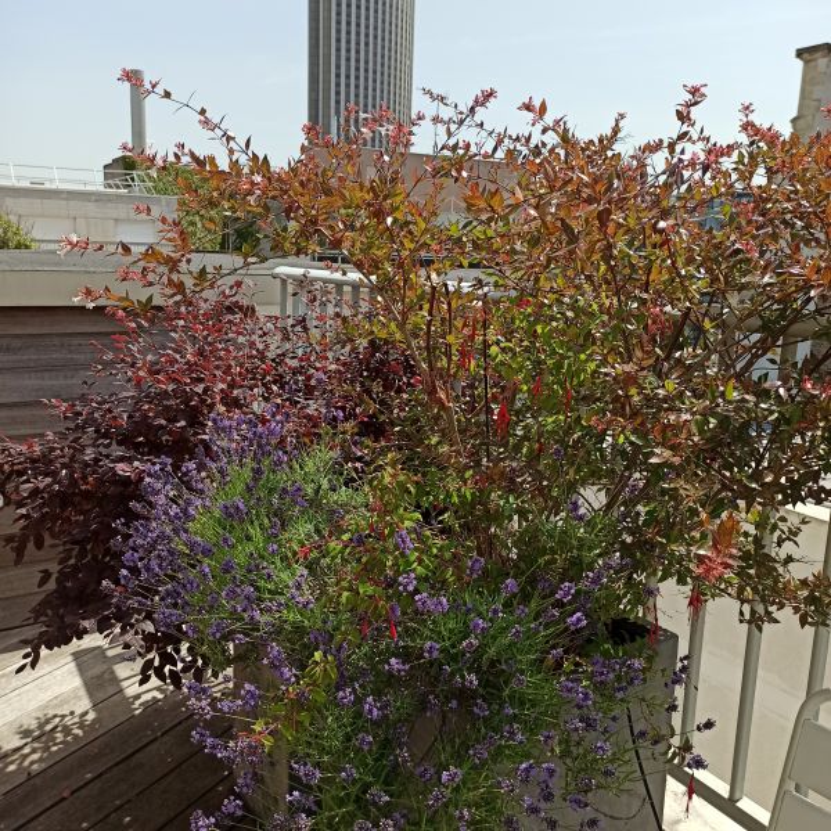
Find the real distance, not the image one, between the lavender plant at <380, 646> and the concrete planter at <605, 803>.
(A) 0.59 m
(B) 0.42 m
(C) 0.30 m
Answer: (A)
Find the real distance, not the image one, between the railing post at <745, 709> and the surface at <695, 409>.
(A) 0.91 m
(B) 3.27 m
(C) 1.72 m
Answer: (A)
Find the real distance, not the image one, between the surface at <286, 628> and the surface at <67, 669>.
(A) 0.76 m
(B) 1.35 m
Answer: (B)
